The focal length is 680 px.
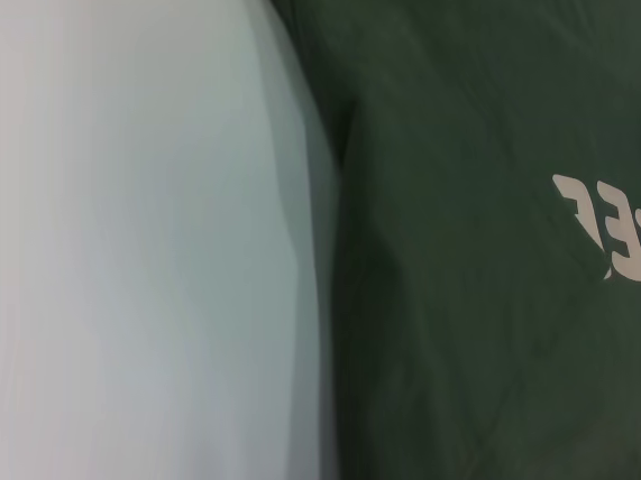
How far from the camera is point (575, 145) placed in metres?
0.37

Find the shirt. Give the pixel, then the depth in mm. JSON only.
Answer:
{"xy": [481, 319], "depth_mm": 269}

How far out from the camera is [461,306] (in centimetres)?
26.1

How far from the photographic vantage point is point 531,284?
0.992 feet

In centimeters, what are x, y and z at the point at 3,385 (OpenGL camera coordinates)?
(-7.4, -3.4, -15.8)

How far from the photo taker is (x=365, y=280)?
8.83 inches

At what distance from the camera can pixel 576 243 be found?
0.33 metres

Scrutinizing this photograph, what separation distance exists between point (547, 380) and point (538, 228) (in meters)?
0.07

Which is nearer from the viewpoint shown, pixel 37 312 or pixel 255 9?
pixel 37 312

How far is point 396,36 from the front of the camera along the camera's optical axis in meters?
0.29

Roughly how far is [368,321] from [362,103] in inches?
3.18

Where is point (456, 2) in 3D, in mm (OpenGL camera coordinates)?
(65, 114, -335)

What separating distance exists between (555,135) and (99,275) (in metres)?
0.26

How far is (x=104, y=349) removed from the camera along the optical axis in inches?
6.87

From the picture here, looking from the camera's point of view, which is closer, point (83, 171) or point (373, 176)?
point (83, 171)

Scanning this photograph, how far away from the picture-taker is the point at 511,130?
1.086 feet

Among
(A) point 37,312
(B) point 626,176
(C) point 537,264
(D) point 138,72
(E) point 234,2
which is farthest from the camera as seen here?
(B) point 626,176

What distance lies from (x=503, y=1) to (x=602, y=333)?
0.18 metres
